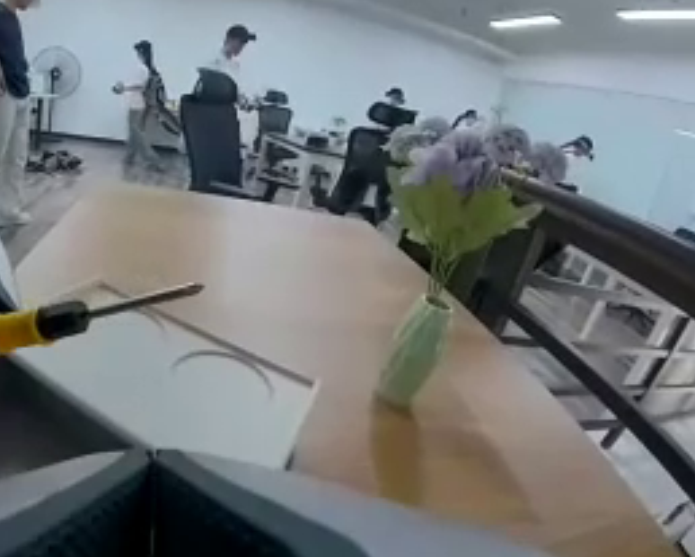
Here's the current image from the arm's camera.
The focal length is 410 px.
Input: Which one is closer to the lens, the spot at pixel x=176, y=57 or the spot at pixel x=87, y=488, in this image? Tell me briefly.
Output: I'd say the spot at pixel x=87, y=488.
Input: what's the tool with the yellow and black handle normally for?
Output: turning screws
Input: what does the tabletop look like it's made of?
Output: It looks like light wood or a wood-effect laminate.
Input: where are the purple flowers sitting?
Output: in the green vase
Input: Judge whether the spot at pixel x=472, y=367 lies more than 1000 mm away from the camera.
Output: No.
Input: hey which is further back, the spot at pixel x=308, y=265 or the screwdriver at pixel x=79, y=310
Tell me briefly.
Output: The spot at pixel x=308, y=265 is farther.
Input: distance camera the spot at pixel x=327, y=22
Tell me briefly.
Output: Maybe 5288 mm.
